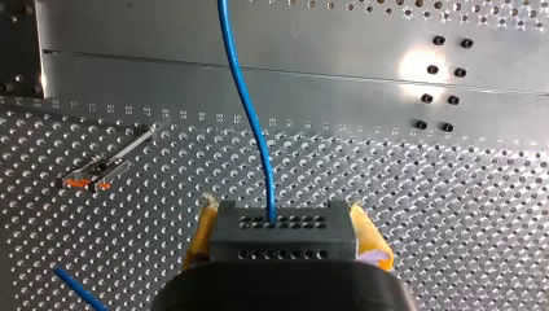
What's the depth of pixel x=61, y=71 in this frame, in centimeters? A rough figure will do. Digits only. 42
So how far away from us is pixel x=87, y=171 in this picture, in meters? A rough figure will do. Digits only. 0.31
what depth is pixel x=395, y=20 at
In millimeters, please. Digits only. 406
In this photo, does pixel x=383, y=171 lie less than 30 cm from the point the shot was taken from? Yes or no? no
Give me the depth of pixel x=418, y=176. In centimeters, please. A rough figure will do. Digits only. 46
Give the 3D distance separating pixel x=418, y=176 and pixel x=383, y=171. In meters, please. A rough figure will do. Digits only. 0.04
